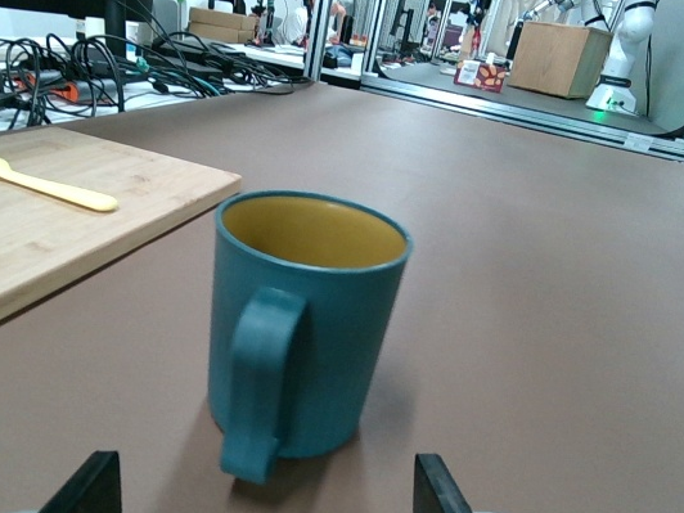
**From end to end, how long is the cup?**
~120 millimeters

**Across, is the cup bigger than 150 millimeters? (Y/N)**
N

